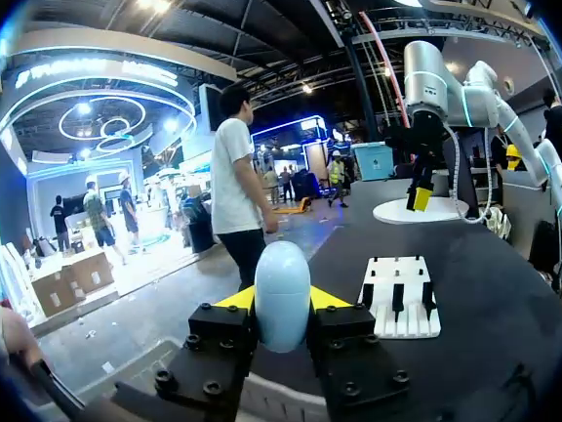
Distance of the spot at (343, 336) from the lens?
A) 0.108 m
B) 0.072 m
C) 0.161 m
B)
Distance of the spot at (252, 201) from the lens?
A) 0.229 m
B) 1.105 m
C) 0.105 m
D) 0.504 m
B)
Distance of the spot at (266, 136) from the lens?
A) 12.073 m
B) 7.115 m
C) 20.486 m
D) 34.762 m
B)
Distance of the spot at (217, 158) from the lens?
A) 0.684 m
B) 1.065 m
B)
